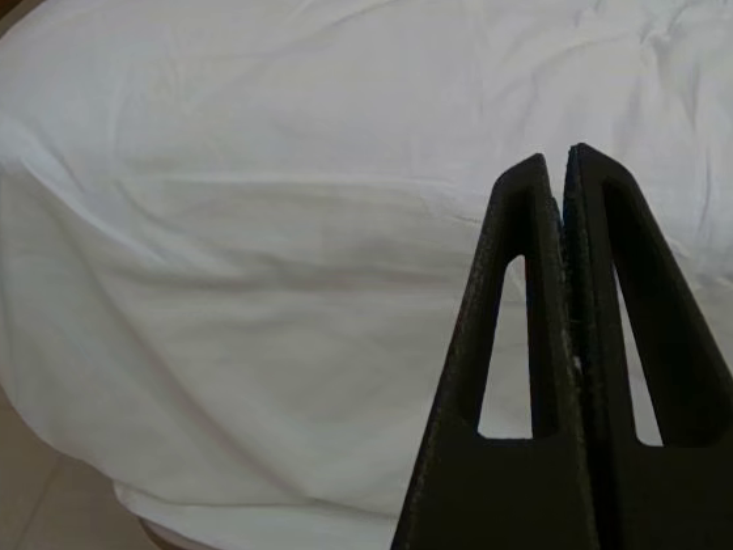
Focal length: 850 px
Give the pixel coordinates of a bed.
(457, 130)

